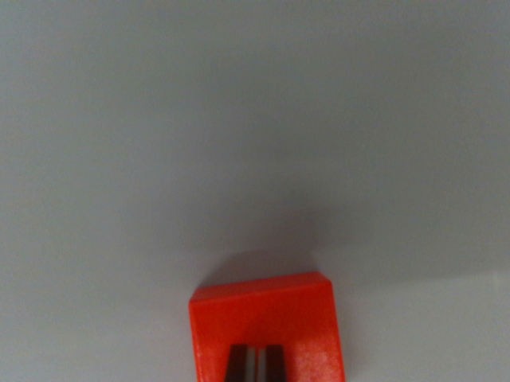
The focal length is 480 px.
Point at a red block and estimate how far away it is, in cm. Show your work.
Position in the image: (288, 310)
Edges: (193, 345), (336, 325)
Span in pixels = √((336 − 193)² + (345 − 325)²) = 144 px
Physical span ≈ 4.4 cm
Depth = focal length × physical span ÷ span in pixels = 480 × 4.4 ÷ 144 = 14.7 cm
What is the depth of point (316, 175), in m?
0.169
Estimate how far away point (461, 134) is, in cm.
17.2
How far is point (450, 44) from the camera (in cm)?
17.1
